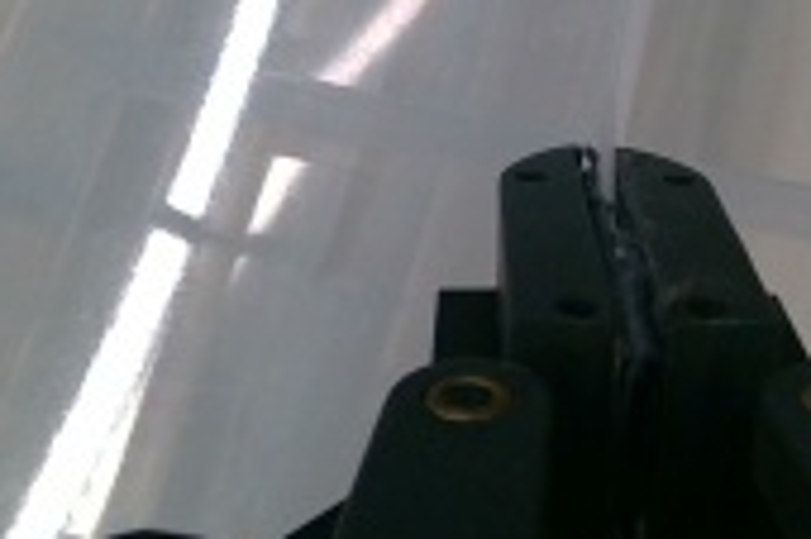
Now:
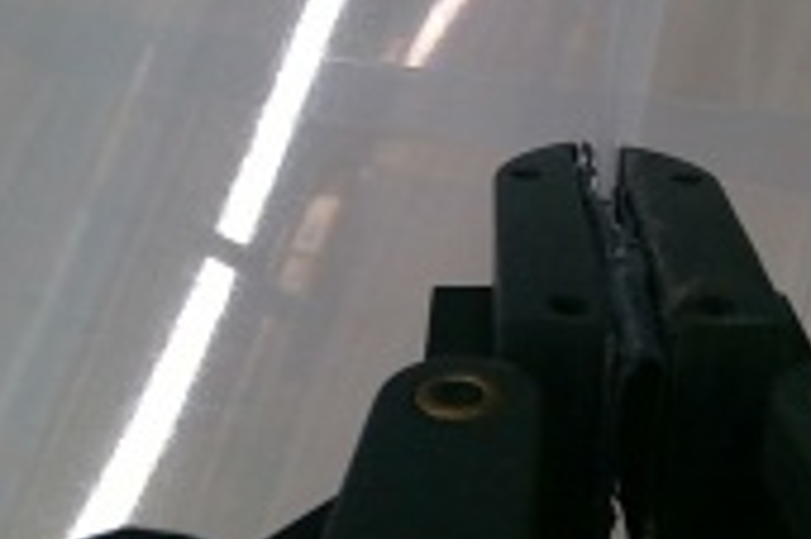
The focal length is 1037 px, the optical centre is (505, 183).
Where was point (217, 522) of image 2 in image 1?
out of view
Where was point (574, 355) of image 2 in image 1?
on the gripper
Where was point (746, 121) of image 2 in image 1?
out of view
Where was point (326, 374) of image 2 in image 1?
hidden
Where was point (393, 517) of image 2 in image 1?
on the gripper
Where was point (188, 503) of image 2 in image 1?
out of view
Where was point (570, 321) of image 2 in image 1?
on the gripper
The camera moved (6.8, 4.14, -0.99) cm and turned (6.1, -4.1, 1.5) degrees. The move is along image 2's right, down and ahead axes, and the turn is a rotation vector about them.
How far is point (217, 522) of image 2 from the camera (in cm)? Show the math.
In image 1: out of view, so can't triangulate
Estimated depth ≈ 28.3 cm
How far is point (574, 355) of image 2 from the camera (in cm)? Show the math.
In image 1: it moves with the camera, so can't triangulate
Estimated depth ≈ 8.3 cm
